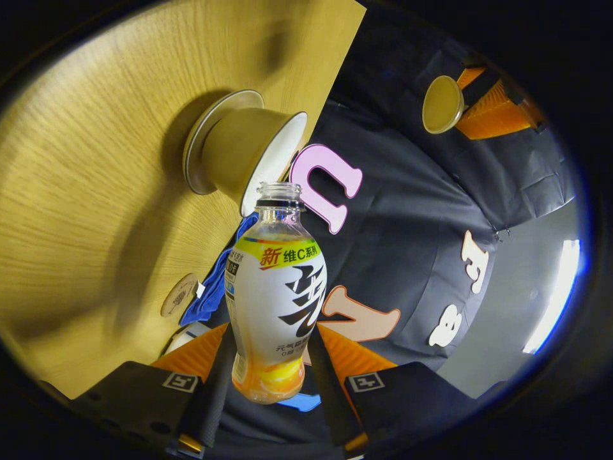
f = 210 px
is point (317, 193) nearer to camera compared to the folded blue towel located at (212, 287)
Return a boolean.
False
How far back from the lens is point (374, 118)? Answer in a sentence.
Seen from the camera, point (374, 118) lies at a depth of 28 in.
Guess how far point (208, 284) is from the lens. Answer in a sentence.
In this image, the depth of point (208, 284) is roughly 15 in.
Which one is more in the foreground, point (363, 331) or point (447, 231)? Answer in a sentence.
Measured from the camera, the closer of point (363, 331) and point (447, 231) is point (363, 331).
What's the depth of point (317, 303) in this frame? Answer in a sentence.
Point (317, 303) is at a depth of 4 in.
